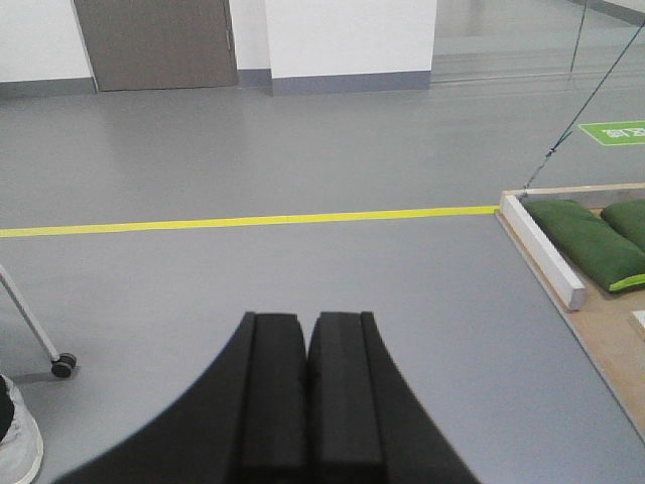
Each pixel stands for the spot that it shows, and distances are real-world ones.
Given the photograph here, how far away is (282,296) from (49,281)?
77.8 cm

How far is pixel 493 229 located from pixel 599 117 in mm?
1269

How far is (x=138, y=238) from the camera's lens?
181.9 cm

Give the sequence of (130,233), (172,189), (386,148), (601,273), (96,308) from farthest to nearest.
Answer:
(386,148) → (172,189) → (130,233) → (96,308) → (601,273)

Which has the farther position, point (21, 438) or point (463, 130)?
point (463, 130)

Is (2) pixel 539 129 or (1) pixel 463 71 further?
(1) pixel 463 71

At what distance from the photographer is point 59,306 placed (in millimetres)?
1531

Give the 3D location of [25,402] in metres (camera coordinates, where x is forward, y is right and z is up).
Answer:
(1.236, -0.698, -0.449)

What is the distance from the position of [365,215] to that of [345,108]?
45.84 inches

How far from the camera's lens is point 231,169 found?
7.412ft

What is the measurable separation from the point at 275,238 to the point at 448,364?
75.6 cm

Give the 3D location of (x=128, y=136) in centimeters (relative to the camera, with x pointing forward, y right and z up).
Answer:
(266.9, -96.4, 45.0)

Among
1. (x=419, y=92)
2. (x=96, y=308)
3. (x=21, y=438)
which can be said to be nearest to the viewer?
(x=21, y=438)

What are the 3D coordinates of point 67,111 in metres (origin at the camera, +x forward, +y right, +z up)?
(3.086, -1.489, 0.674)

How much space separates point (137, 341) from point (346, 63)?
84.88 inches

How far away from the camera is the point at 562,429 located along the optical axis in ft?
3.497

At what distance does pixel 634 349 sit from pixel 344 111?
6.286 ft

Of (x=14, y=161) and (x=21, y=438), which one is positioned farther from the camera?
(x=14, y=161)

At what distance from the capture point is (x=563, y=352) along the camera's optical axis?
1.241 metres

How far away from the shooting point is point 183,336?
1381mm

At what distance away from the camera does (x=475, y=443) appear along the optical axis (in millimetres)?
1055

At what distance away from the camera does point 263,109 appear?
2.902 m

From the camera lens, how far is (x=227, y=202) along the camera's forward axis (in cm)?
200.5
